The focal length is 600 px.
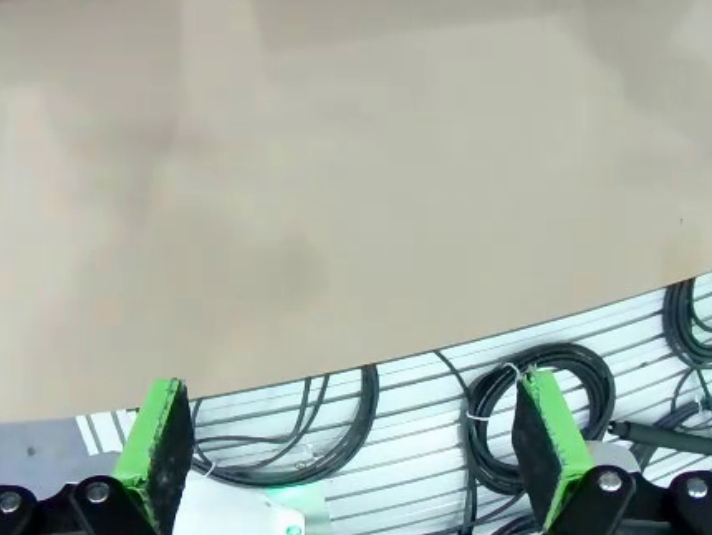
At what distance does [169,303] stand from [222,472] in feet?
0.826

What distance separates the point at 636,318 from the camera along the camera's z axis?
2.054 feet

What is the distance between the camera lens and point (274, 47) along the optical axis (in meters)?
0.380

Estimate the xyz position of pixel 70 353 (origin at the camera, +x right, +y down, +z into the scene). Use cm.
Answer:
(-21.4, 6.8, 41.3)

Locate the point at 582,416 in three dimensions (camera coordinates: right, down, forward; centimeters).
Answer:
(25.8, 17.3, 63.9)

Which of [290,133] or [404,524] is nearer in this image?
[290,133]

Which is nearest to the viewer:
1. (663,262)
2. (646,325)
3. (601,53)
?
(601,53)

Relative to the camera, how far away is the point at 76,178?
0.384 metres

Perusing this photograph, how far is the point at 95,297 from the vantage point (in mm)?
405

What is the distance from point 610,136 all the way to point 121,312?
387 mm

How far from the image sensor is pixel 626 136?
0.423m

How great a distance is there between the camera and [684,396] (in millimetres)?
657

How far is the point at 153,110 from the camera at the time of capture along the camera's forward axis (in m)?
0.380

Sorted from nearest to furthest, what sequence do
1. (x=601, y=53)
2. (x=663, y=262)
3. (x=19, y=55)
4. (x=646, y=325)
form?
(x=19, y=55)
(x=601, y=53)
(x=663, y=262)
(x=646, y=325)

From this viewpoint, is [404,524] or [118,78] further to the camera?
[404,524]

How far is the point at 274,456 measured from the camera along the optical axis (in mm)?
601

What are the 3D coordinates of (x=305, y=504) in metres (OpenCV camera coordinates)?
(-0.053, 0.258, 0.615)

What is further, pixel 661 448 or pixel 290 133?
pixel 661 448

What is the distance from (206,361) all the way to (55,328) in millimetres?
118

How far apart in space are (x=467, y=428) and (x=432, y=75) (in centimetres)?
37.4

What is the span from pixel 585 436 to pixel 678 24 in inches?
17.68

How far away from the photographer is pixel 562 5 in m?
0.395

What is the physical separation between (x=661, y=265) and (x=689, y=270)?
0.033m
